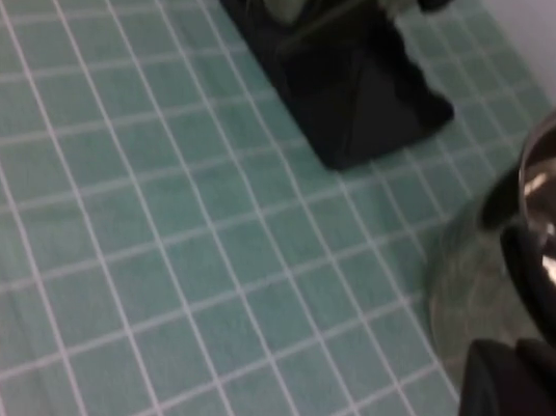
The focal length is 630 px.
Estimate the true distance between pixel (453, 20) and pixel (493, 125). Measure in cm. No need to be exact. ~12 centimetres
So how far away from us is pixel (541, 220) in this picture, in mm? ~489 millimetres
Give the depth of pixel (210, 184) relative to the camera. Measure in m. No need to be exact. ~0.45 metres
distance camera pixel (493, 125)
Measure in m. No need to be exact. ~0.59 metres
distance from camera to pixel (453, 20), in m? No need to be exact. ~0.64 metres
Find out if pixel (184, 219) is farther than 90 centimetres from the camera no
